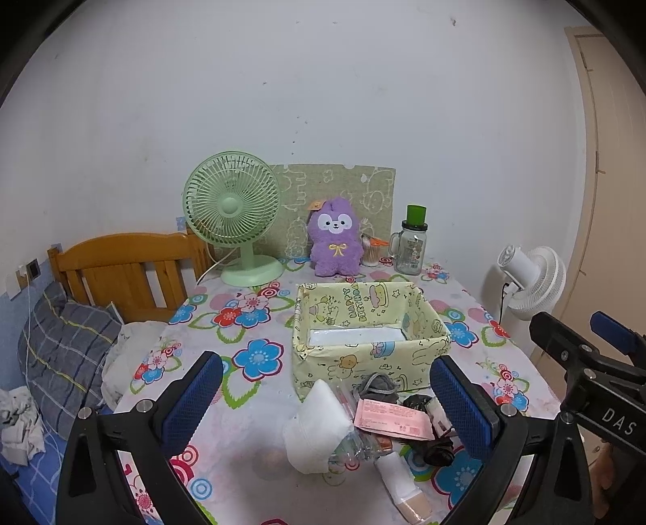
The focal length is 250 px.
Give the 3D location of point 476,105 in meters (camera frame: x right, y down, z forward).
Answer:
(0.505, -0.592, 0.556)

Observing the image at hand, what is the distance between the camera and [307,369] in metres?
0.27

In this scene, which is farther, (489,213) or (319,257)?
(489,213)

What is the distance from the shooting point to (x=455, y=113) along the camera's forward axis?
1.890 feet

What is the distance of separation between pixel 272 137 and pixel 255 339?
0.54 metres

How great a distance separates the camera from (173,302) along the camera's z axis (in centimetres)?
77.8

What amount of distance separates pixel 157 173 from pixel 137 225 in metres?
0.20

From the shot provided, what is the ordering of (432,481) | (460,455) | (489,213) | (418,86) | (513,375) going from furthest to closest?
(489,213), (418,86), (513,375), (460,455), (432,481)

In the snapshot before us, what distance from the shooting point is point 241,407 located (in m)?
0.29

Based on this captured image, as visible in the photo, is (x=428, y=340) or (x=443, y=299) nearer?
(x=428, y=340)

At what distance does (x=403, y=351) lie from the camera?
27.2cm

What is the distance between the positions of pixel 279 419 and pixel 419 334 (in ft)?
0.78

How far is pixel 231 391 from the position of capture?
0.32 meters

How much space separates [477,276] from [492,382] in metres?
0.66

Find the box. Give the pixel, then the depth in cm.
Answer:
(363,323), 42.5 cm

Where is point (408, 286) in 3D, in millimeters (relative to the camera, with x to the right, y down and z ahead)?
(141, 7, 405)

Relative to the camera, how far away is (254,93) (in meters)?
0.53

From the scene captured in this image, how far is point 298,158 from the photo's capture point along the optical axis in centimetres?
64.0
